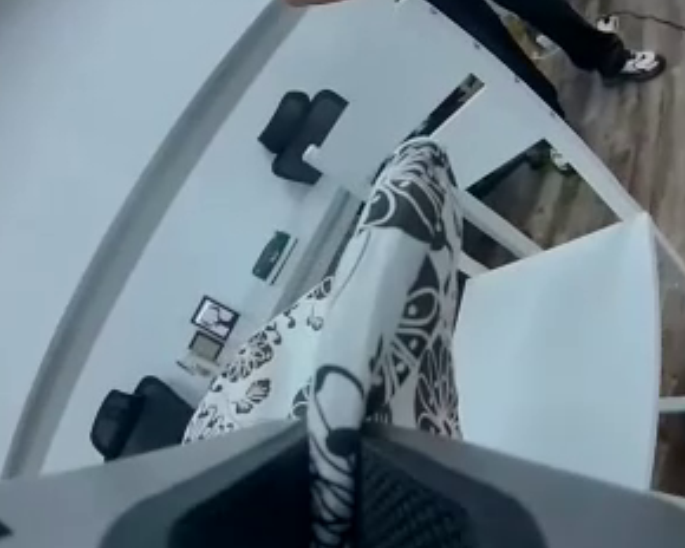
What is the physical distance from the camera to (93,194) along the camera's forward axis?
128.6 centimetres

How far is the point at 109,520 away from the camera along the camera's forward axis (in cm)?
5.3

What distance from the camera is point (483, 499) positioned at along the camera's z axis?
0.198ft

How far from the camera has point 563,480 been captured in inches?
2.46

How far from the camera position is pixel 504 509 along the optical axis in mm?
58

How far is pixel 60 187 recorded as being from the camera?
1223 millimetres

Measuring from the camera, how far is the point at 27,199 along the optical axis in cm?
115.9
